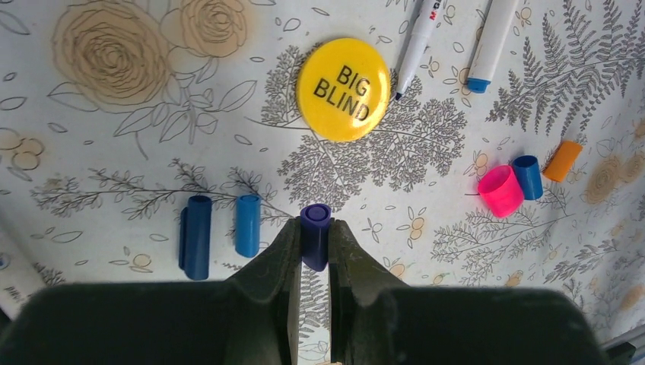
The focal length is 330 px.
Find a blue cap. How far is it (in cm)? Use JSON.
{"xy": [247, 204], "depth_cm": 16.1}
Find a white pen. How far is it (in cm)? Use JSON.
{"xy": [480, 70], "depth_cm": 18.5}
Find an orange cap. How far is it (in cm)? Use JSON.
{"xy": [556, 171], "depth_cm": 24.4}
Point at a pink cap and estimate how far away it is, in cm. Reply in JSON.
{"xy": [498, 188], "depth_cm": 21.5}
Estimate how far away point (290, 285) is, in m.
0.075
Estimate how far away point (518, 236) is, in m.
0.266
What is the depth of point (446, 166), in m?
0.211
